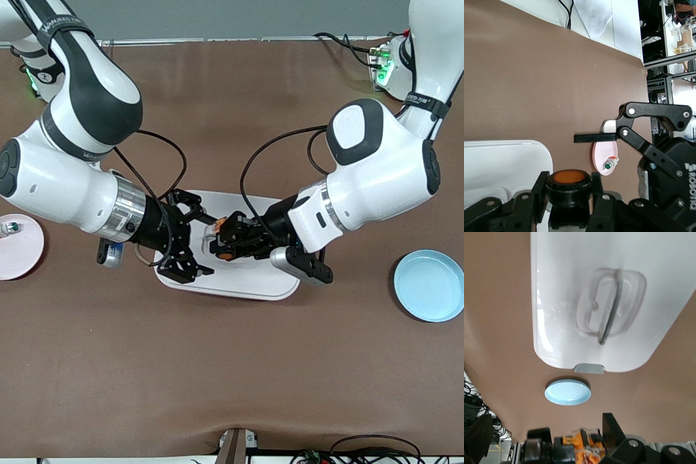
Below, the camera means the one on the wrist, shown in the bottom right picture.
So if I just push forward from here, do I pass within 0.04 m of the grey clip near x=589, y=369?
no
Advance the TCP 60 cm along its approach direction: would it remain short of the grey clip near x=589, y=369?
no
